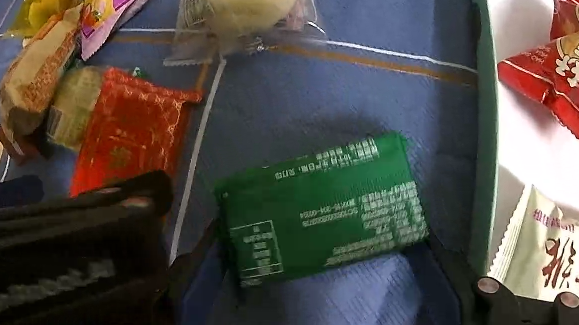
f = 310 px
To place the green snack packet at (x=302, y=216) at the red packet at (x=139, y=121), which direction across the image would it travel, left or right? Left
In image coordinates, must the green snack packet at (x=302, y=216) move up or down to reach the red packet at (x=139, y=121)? Up
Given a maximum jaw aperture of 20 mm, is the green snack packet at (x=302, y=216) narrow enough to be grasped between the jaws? No
